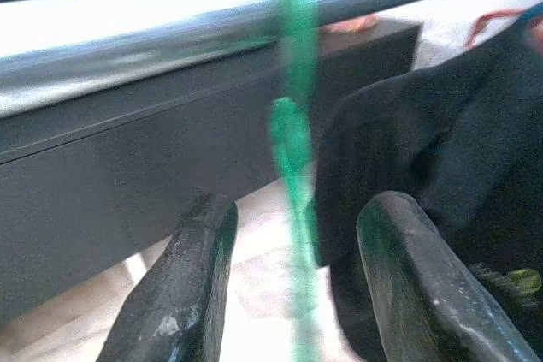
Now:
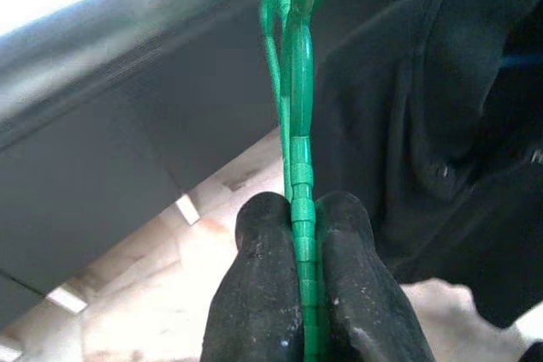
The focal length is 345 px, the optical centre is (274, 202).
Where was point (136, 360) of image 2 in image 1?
out of view
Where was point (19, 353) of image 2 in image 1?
out of view
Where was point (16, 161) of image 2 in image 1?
out of view
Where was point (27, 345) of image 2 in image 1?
out of view
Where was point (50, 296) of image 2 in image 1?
out of view
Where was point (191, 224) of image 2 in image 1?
hidden
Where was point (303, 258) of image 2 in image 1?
moved
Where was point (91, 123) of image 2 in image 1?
[54, 166]
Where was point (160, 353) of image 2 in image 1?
out of view
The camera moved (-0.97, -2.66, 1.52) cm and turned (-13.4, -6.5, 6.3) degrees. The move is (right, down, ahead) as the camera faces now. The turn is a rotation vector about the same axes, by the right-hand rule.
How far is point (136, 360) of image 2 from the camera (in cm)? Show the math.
In image 1: out of view, so can't triangulate
Depth by eye: about 80.2 cm
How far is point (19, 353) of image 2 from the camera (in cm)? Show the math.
In image 1: out of view, so can't triangulate
Depth by eye: about 85.9 cm
